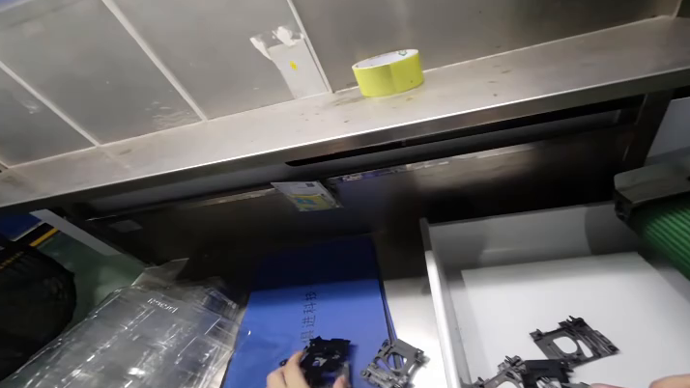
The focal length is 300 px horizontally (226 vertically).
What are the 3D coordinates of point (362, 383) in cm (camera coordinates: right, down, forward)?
(2.7, 34.7, 41.7)

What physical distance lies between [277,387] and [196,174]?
0.333 meters

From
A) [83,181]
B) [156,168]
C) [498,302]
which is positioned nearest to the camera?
[156,168]

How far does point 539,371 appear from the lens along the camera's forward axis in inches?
14.15

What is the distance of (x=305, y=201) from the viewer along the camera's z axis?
613mm

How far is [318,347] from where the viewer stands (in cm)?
46.8

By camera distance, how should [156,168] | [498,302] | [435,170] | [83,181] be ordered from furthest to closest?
[435,170]
[498,302]
[83,181]
[156,168]

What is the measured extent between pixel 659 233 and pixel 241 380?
65.0cm

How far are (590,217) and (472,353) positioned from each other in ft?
1.156

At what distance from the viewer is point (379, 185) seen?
63.5cm

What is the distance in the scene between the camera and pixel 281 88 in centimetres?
46.1

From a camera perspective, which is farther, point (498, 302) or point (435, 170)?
point (435, 170)

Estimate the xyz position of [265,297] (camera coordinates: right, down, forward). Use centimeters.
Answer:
(-15.7, 27.5, 62.4)

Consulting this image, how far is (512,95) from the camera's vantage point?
0.270 meters

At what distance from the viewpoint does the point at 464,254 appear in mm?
552

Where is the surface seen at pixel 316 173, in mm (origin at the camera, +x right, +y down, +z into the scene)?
(-51, -53, 590)

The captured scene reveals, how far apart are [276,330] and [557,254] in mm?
531

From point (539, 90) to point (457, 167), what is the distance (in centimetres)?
32.5

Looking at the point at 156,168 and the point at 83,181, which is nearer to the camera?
the point at 156,168

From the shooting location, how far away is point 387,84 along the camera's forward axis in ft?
1.192

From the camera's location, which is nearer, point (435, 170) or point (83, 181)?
point (83, 181)

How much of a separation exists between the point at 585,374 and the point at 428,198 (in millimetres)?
432

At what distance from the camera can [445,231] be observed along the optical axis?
1.829 feet
